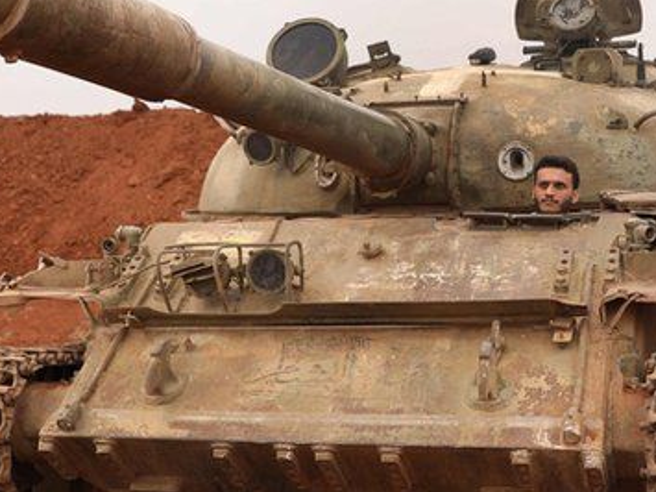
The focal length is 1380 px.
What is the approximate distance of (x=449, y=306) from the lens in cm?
632

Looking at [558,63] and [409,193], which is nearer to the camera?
[409,193]

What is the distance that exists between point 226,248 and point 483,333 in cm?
146

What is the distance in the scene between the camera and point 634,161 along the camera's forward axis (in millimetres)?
7945

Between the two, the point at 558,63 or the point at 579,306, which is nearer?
the point at 579,306

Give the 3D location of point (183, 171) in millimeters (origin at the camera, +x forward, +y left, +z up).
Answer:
(28105, 2963, 1538)

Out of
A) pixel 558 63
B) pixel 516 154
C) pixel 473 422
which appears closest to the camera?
pixel 473 422

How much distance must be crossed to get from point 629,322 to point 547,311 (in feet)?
1.19

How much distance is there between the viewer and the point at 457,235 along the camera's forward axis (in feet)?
22.3

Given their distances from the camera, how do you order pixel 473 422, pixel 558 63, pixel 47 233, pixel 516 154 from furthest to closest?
1. pixel 47 233
2. pixel 558 63
3. pixel 516 154
4. pixel 473 422

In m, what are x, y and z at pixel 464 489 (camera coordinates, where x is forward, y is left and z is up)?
(5.87, -0.57, -1.02)

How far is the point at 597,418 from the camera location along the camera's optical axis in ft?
18.4

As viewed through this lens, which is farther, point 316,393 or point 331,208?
point 331,208

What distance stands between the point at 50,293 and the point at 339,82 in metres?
2.21

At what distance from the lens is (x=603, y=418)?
222 inches

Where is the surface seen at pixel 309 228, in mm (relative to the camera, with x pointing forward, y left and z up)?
(7109, 97, 92)

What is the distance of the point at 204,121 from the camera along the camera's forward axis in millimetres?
30028

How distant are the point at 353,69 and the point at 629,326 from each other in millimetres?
3414

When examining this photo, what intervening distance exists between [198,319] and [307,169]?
1.54 m

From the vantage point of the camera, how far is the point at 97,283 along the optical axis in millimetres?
7168

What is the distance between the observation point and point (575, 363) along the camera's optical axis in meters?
5.96

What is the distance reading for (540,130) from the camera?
25.8 ft

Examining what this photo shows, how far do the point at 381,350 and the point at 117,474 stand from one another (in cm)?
133
